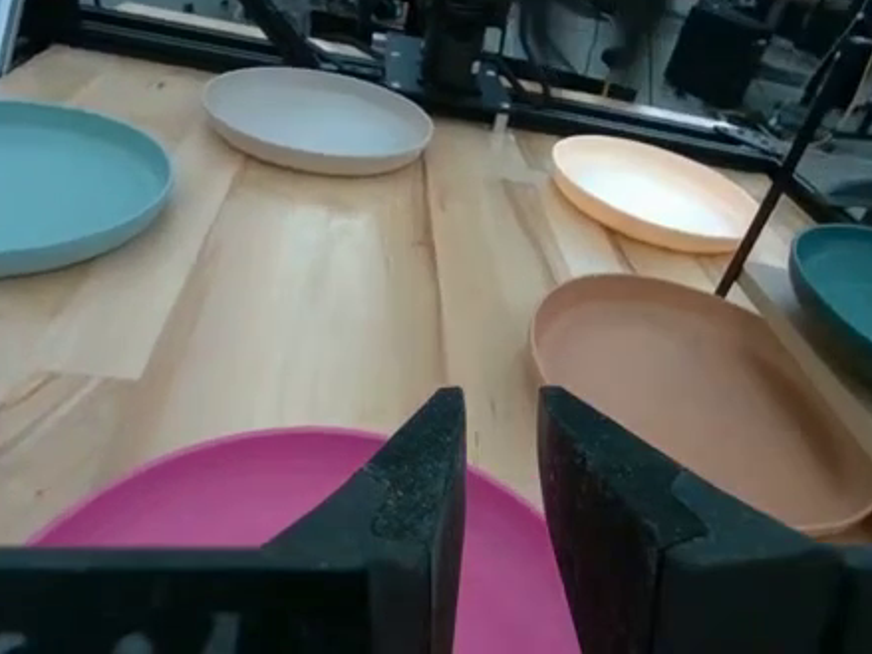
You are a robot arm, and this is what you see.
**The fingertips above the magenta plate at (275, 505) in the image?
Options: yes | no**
yes

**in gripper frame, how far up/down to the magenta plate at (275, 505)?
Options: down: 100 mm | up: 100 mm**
down: 100 mm

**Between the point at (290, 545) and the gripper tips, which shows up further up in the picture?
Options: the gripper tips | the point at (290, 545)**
the gripper tips

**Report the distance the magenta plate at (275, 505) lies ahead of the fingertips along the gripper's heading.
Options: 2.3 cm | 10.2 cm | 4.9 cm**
10.2 cm

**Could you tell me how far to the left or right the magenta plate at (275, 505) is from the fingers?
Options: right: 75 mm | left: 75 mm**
left: 75 mm

